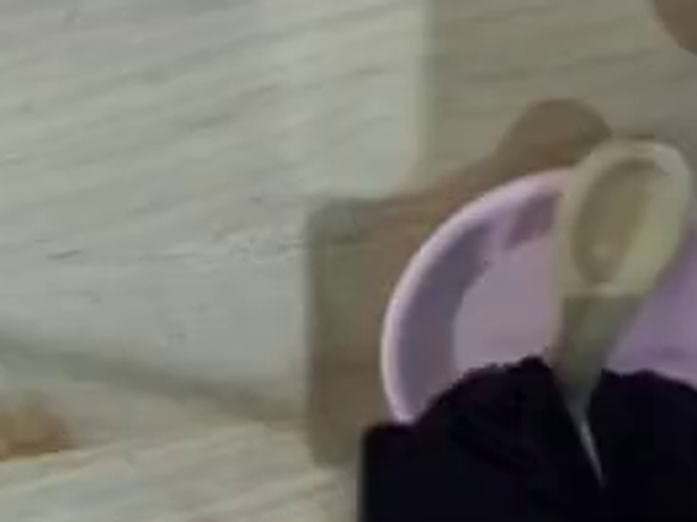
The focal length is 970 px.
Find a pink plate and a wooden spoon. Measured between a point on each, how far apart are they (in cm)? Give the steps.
Pink plate: pixel (472, 318), depth ≈ 21.0 cm
Wooden spoon: pixel (626, 206), depth ≈ 19.8 cm
Offset across the image ≈ 3.8 cm
Depth offset = 21.0 - 19.8 = 1.2 cm
Straight-line distance = √(offset across the image² + depth offset²) = √(3.8² + 1.2²) = 4.0 cm
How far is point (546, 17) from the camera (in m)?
0.188
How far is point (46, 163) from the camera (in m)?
0.193
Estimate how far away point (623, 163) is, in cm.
19.5
